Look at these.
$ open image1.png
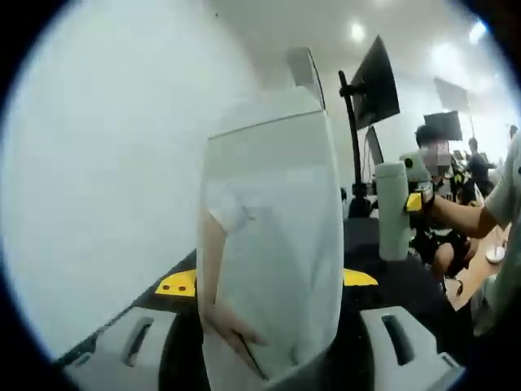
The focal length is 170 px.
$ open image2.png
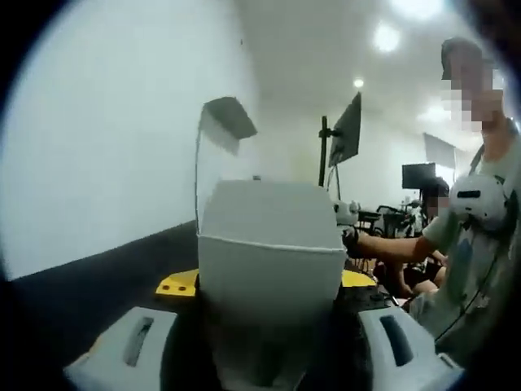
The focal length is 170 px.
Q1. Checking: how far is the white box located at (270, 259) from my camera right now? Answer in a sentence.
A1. I'd estimate 76 millimeters.

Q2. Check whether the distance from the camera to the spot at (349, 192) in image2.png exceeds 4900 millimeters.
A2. no

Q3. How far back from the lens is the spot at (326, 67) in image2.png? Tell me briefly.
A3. 1517 millimeters or so.

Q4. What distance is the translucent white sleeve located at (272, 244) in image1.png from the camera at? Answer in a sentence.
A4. Its depth is about 71 millimeters.

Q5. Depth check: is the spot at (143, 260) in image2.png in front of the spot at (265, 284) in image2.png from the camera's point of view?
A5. no

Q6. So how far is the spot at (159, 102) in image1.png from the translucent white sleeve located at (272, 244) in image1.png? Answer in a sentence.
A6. It's about 594 millimeters.

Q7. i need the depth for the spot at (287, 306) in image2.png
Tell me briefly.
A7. Depth: 76 millimeters.

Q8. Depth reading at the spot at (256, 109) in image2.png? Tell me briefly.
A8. Looks like 2063 millimeters.

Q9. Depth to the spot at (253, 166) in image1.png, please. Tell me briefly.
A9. Roughly 83 millimeters.

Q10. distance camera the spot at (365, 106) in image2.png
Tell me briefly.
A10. About 2158 millimeters.

